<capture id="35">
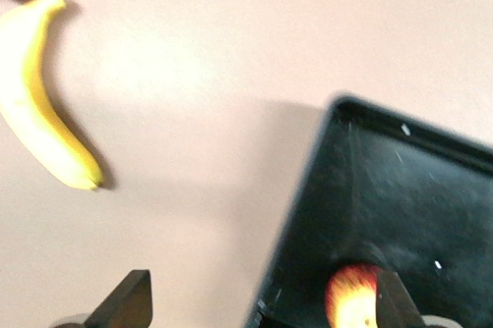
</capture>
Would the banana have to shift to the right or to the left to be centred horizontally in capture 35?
right
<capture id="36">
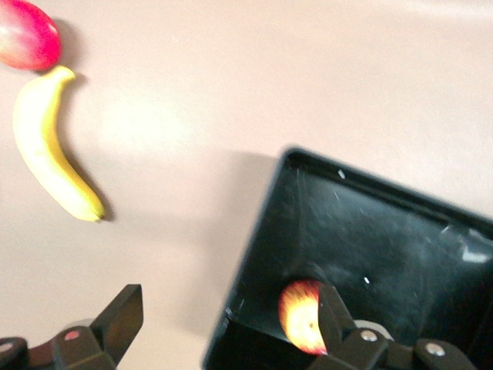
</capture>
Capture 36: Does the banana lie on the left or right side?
left
